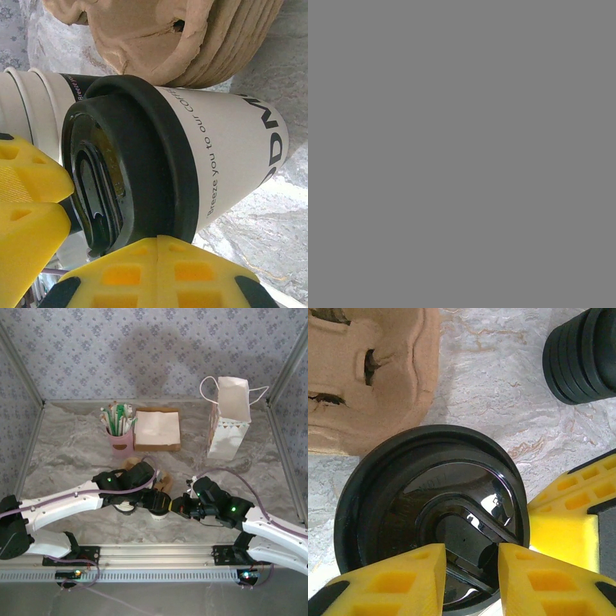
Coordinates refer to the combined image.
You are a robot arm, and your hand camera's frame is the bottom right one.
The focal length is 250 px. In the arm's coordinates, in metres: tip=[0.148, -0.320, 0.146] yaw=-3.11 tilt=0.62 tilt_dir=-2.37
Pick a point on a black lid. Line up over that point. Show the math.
Black lid: pixel (430, 500)
Going straight down, the gripper lands at: (461, 549)
Error right in the image ≈ -0.012 m
Error up in the image ≈ 0.019 m
Image right, in the arm's axes = (cos(yaw), sin(yaw)) = (cos(-3.11), sin(-3.11)) = (-1.000, -0.032)
Image up, in the arm's axes = (-sin(yaw), cos(yaw)) = (0.032, -1.000)
Move = error right × image right + error up × image up = -0.012 × (-1.000, -0.032) + 0.019 × (0.032, -1.000) = (0.013, -0.019) m
New position = tip + move = (0.148, -0.320) + (0.013, -0.019) = (0.161, -0.339) m
Distance to move = √(0.013² + (-0.019)²) = 0.023 m
Lined up to begin with (within 0.02 m)? 0.023 ≥ 0.02, so no
